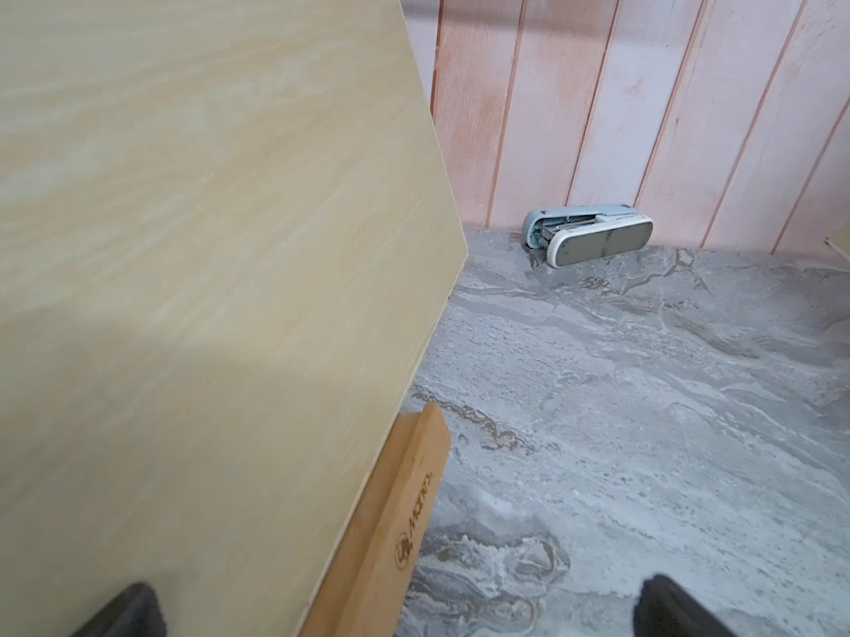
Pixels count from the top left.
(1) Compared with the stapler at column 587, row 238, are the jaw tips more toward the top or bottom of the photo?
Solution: bottom
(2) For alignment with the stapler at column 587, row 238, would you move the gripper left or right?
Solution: right
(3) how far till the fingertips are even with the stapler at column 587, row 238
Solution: 30.7 cm
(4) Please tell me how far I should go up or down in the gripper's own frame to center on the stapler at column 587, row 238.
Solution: down 3.0 cm
